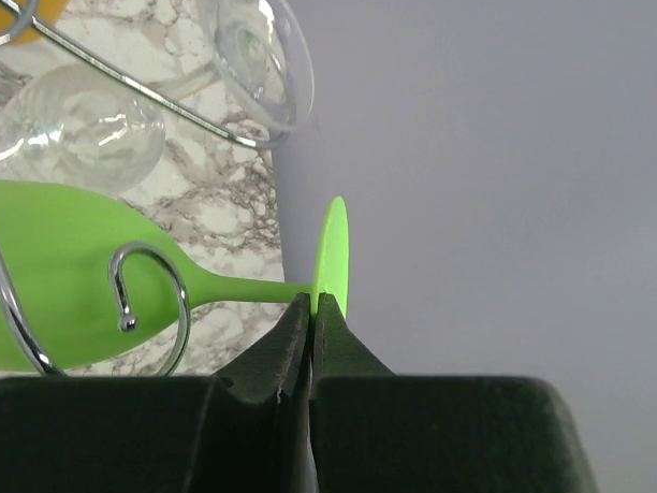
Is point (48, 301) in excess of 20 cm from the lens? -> No
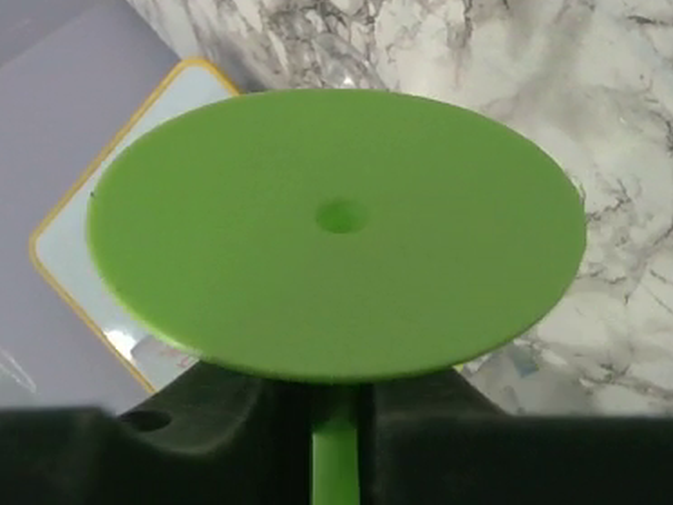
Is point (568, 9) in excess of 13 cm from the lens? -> Yes
